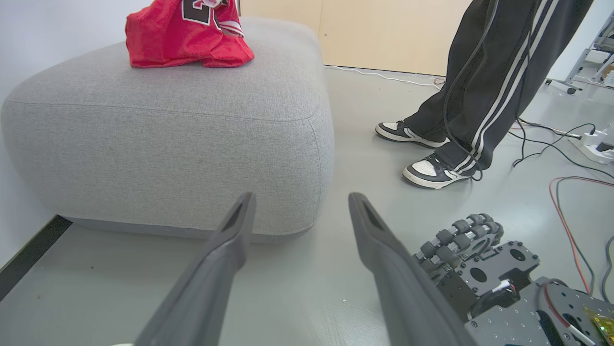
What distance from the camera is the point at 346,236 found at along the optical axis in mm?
576

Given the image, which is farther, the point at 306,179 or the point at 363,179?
the point at 363,179

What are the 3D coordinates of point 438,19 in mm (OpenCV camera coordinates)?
(919, -1017, 1595)

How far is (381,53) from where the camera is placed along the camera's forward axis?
5.709 ft

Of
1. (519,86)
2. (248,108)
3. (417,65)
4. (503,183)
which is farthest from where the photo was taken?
(417,65)

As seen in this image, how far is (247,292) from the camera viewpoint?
44.4cm

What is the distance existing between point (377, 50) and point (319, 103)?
160.2cm

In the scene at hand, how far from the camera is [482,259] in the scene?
34.8cm

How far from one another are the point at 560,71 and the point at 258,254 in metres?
3.184

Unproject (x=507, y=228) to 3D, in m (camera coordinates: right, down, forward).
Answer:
(0.573, 0.177, 0.648)

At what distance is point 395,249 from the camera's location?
7.2cm

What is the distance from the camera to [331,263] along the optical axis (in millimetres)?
512

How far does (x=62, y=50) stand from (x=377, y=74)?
1.777m

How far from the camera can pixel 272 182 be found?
13.81 inches

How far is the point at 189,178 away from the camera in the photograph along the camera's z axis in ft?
1.135

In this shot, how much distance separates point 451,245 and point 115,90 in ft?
1.787

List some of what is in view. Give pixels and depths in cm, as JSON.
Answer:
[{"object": "seat", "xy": [168, 134], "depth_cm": 32.2}, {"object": "jersey", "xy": [186, 33], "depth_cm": 34.9}]

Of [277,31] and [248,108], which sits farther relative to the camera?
[277,31]
